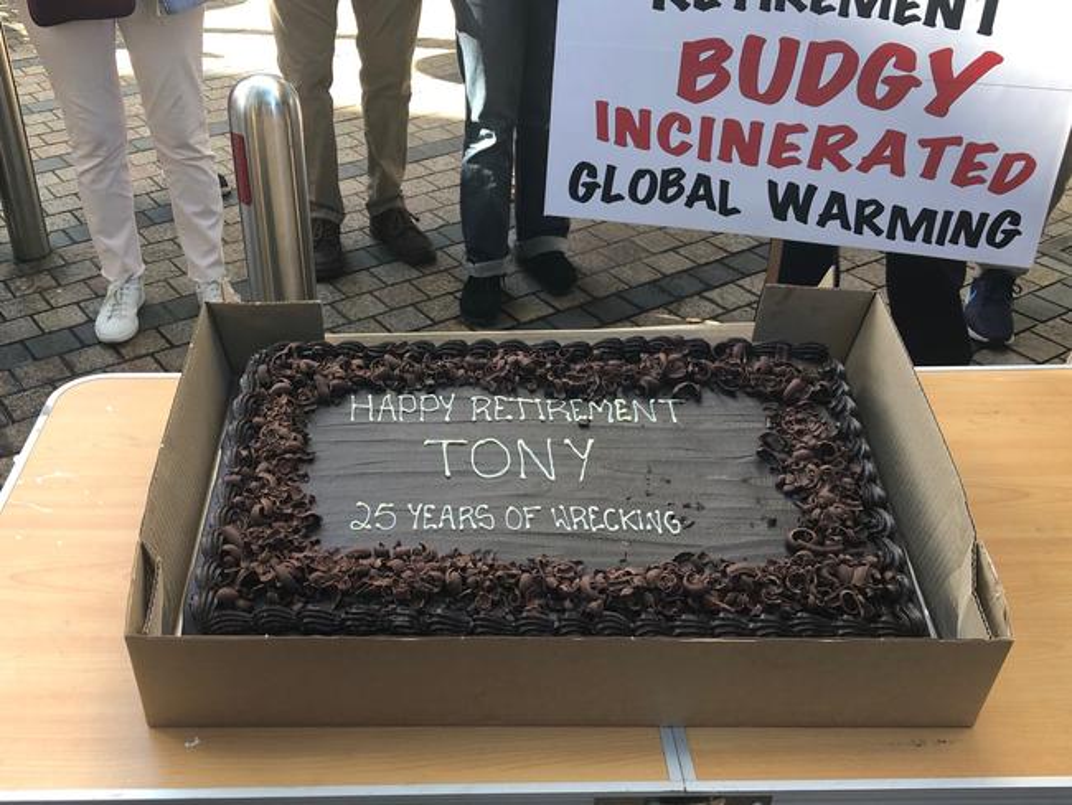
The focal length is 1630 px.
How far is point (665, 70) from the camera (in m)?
2.465
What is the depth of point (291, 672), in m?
2.000
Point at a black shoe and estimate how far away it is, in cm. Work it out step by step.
Pixel: (992, 307)
Edge pixels: (990, 343), (993, 271)
Span in pixels = √((993 − 990)² + (343 − 271)²) = 72 px
Real span ≈ 16.5 cm
Depth = focal length × real span ÷ span in pixels = 1630 × 16.5 ÷ 72 = 373.5 cm
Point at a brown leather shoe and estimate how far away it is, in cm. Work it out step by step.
Pixel: (403, 236)
Edge pixels: (375, 215), (431, 263)
Span in pixels = √((431 − 375)² + (263 − 215)²) = 74 px
Real span ≈ 18.1 cm
Depth = focal length × real span ÷ span in pixels = 1630 × 18.1 ÷ 74 = 398.7 cm
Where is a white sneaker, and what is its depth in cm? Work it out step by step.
Pixel: (121, 310)
Edge pixels: (108, 342), (134, 277)
Span in pixels = √((134 − 108)² + (342 − 277)²) = 70 px
Real span ≈ 15.4 cm
Depth = focal length × real span ÷ span in pixels = 1630 × 15.4 ÷ 70 = 358.6 cm
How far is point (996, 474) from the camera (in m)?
2.359
